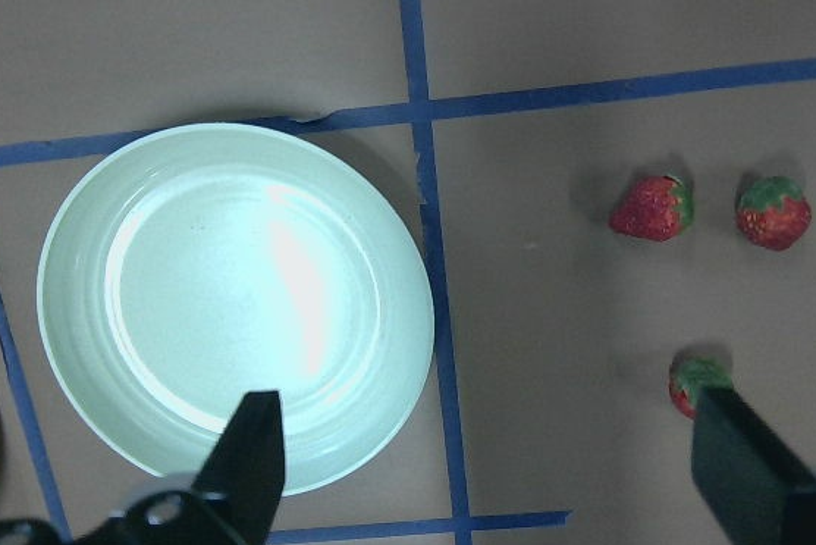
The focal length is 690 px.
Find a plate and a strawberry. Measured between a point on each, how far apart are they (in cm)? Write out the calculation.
Plate: at (222, 262), depth ≈ 35.0 cm
Strawberry: at (772, 216), depth ≈ 31.5 cm
Offset in the image plane ≈ 26.4 cm
Depth offset = 35.0 - 31.5 = 3.5 cm
Total distance = √(offset in the image plane² + depth offset²) = √(26.4² + 3.5²) = 26.6 cm
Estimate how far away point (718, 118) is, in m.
0.330
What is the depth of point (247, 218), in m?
0.342
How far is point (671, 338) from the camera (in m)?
0.362
